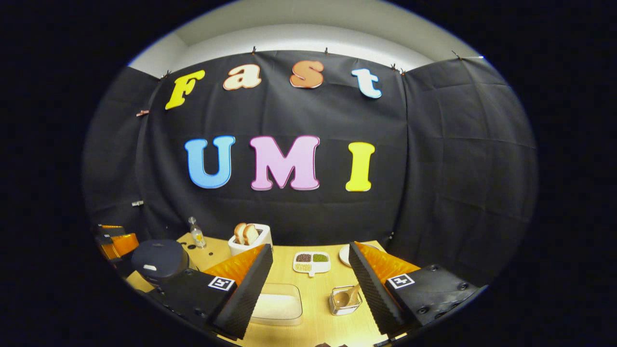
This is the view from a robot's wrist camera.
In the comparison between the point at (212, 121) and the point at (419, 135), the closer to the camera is the point at (212, 121).
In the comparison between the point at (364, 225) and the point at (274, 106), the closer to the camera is the point at (274, 106).
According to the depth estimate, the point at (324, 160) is 82.6 centimeters from the camera.
